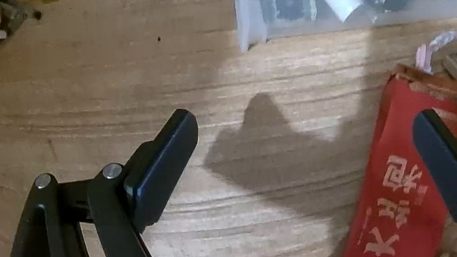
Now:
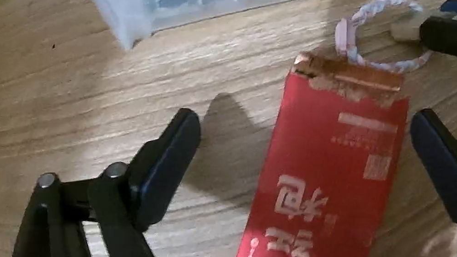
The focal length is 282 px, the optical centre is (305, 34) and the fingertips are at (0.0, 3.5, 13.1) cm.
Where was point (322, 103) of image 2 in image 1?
[418, 101]
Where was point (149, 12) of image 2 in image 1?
[267, 21]
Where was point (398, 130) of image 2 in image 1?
out of view
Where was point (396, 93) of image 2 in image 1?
out of view
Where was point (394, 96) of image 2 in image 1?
out of view
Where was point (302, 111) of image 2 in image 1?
[404, 106]
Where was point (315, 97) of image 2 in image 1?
[414, 97]
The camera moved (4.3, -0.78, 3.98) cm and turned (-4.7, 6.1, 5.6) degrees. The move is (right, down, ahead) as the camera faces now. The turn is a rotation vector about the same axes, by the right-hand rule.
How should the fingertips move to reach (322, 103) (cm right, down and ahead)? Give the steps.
Same point in image 1: (418, 101)
Lens distortion: too large to triangulate
Estimated depth ≈ 11.3 cm
Right of the camera = (x - centre x) · depth / focal length = (322 - 305) · 11.3 / 282 = 0.7 cm
Down from the camera = (y - centre y) · depth / focal length = (103 - 34) · 11.3 / 282 = 2.8 cm
Offset = (right, down, depth) - fingertips = (0.7, 2.8, 11.3) - (0.0, 3.5, 13.1) = (0.7, -0.7, -1.8) cm
Would the fingertips close on that exact spot? maybe
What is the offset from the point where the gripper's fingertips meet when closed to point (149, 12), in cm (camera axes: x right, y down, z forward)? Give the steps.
Same point in image 1: (267, 21)
Lens distortion: too large to triangulate
Estimated depth ≈ 13.3 cm
Right of the camera ≈ -8.3 cm
Down from the camera ≈ -1.2 cm
Offset = (right, down, depth) - fingertips = (-8.3, -1.2, 13.3) - (0.0, 3.5, 13.1) = (-8.3, -4.7, 0.2) cm
Would the fingertips close on that exact spot? no
